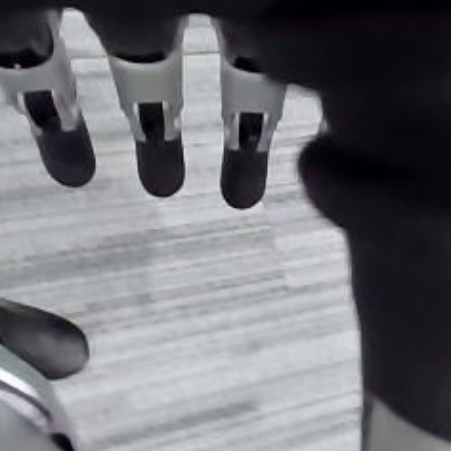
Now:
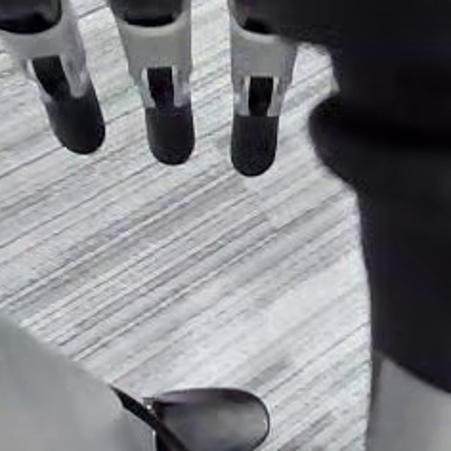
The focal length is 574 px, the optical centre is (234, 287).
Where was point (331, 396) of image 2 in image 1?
out of view
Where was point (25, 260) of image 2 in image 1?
[57, 234]
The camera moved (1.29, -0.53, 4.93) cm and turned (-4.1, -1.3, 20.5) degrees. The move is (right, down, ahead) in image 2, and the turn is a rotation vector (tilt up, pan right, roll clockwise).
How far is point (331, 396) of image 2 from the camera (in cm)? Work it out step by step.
In image 1: out of view, so can't triangulate
Depth ~ 54.6 cm
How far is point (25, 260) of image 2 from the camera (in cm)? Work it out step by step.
In image 1: (57, 234)
Lens distortion: small
Corrected for the turn = (57, 234) rotated by (4.1, 1.3, -20.5) degrees = (55, 257)
Shift in x = 55 - 25 = 30 px
Pixels from centre = 55 - 234 = -179 px
Depth = (focal length * move right - pixels from centre * move ahead) / shift = (574 * 1.29 - (-179) * 4.93) / 30 = (740.46 - (-882.47)) / 30 = 1622.93 / 30 = 54.1 cm
